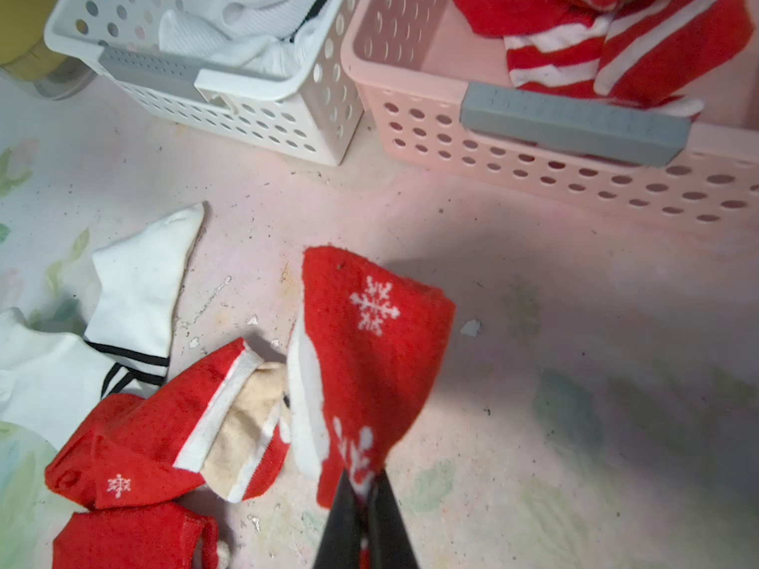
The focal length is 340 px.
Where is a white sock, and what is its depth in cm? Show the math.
Location: (54, 377)
Edges: (21, 425), (69, 333)
Size in pixels = sqrt((69 - 21)^2 + (425 - 333)^2) = 104 px
Real size ≈ 8.0 cm
Depth = focal length * real size / size in pixels = 340 * 8.0 / 104 = 26.2 cm
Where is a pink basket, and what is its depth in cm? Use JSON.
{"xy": [743, 172], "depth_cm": 12.3}
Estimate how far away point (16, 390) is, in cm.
26.2
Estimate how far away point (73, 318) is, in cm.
27.8
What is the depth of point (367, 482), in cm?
7.0
